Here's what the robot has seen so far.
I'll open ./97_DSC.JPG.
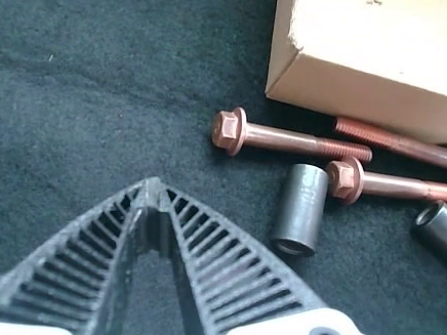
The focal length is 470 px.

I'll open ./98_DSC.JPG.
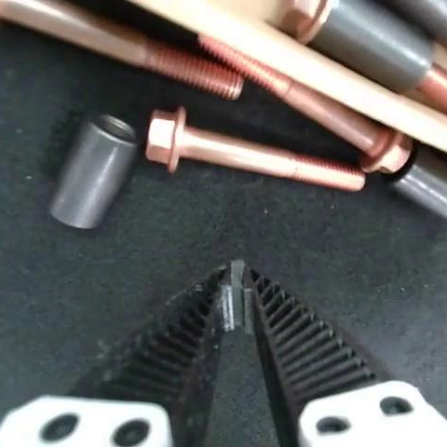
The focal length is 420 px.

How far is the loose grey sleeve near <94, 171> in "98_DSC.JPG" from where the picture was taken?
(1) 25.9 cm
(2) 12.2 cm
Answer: 2
